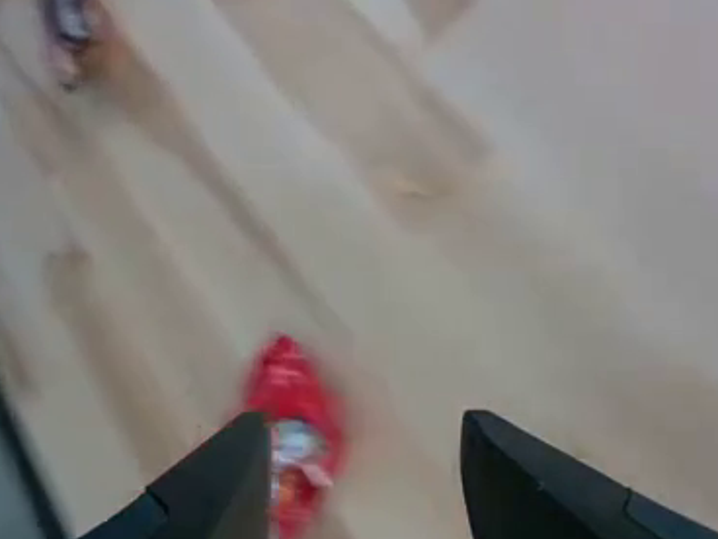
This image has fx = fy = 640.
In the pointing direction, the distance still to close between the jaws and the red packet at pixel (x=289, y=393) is 130 mm.
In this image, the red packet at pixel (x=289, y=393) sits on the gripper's left.
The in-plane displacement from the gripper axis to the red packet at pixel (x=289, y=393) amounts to 24 mm left and 53 mm down.
